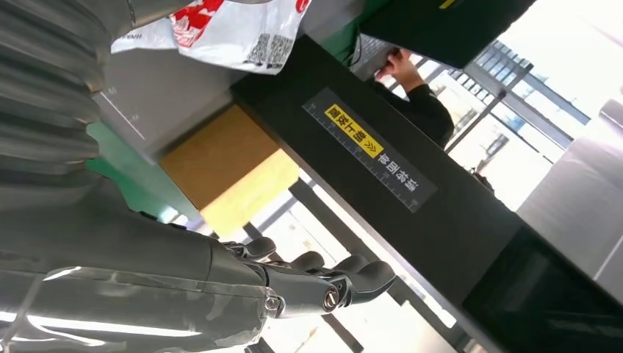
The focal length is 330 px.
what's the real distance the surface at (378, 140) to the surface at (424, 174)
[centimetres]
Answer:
6cm
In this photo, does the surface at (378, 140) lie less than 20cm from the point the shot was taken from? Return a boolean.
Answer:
False
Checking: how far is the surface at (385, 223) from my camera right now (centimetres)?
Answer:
33cm
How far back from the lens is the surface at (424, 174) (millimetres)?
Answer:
337mm
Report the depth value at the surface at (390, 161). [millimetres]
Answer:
346mm
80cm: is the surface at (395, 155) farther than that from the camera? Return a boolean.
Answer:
False
